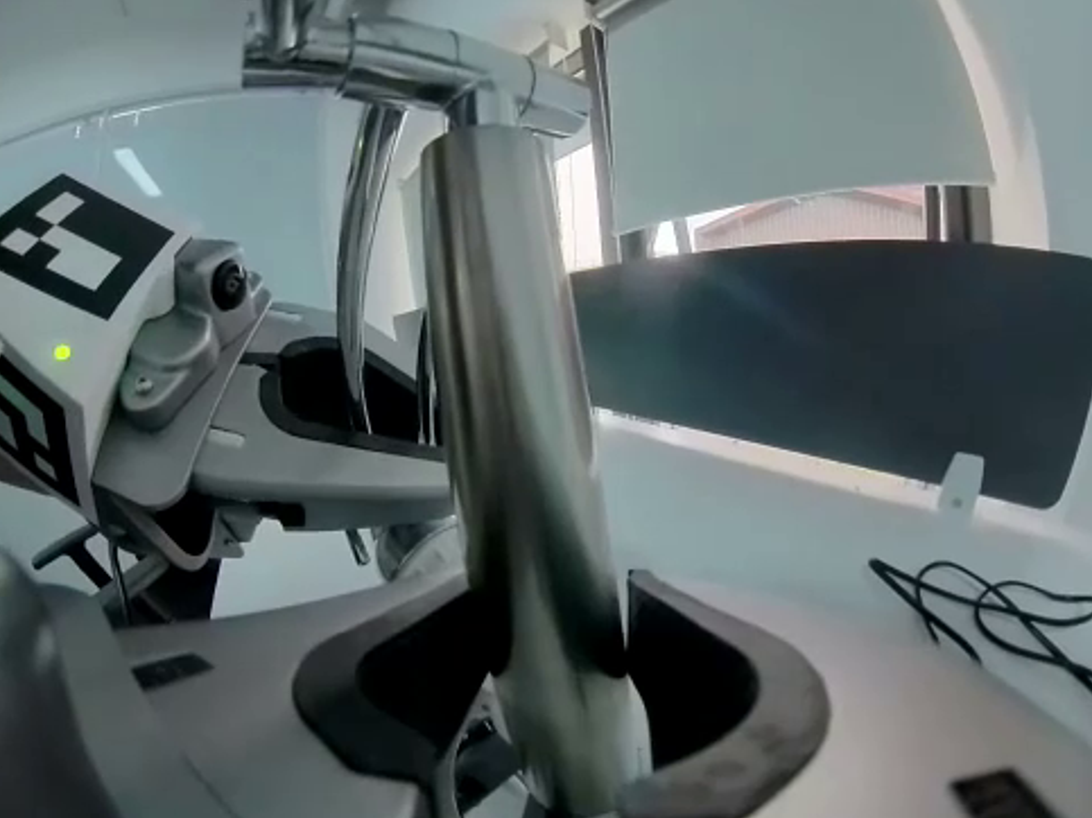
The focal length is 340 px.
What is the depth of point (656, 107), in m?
0.57
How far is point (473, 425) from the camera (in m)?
0.07
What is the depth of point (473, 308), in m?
0.06
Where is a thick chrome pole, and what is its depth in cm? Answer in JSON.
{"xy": [505, 328], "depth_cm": 6.4}
